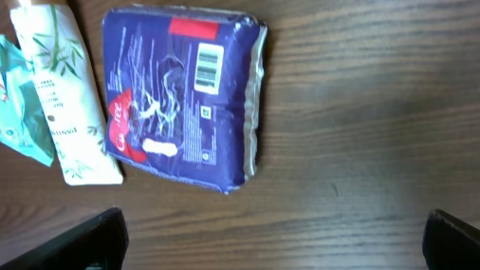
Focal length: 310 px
If this photo were rotated 90 degrees counterclockwise, would the barcode seen at (210, 61) end up below or above the teal pouch seen at (20, 126)? Answer: Above.
Suppose a depth-based mist overlay is applied to the picture. Which of the teal pouch seen at (20, 126) or the barcode seen at (210, 61) would be hidden more by the mist? Answer: The teal pouch.
As the camera sees it, on which side, left or right, is the teal pouch seen at (20, 126) free to be touched without a sideways swipe also catching the barcode seen at (210, 61)? Answer: Left.
